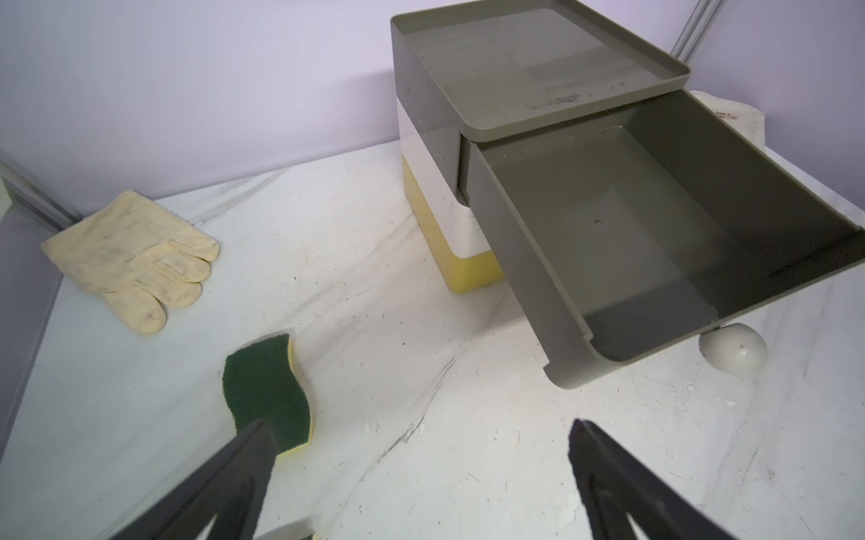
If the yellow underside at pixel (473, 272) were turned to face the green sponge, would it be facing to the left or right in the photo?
Left.
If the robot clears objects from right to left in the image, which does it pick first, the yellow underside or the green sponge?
The yellow underside.
